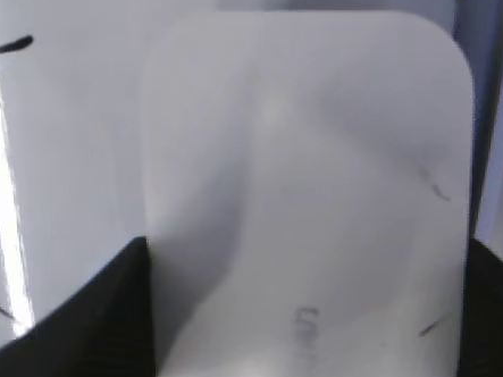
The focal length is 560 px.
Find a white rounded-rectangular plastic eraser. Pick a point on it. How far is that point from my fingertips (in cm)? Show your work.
Where the fingertips would meet: pixel (304, 272), depth ~ 12.1 cm
White rounded-rectangular plastic eraser: pixel (308, 243), depth ~ 10.3 cm
Ahead = object depth - fingertip depth = 10.3 - 12.1 = -1.8 cm
Right of the fingertips ~ 0.1 cm
Down from the fingertips ~ -0.9 cm
Distance = sqrt(ahead**2 + right**2 + down**2) = sqrt((-1.8)**2 + 0.1**2 + (-0.9)**2) = 2.0 cm
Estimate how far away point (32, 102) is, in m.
0.150
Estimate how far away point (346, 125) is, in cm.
9.9
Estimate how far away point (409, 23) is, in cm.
9.6
